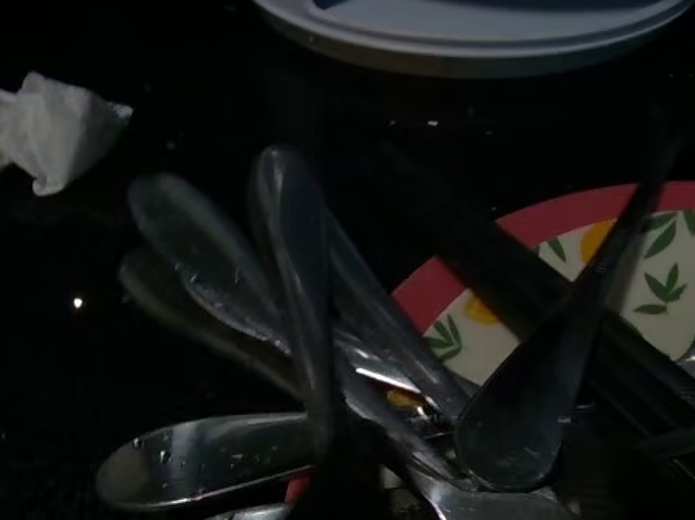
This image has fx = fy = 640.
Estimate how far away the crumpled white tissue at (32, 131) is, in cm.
22.6
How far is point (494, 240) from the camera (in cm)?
16.6
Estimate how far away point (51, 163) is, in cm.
22.6
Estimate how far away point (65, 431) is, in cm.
16.2
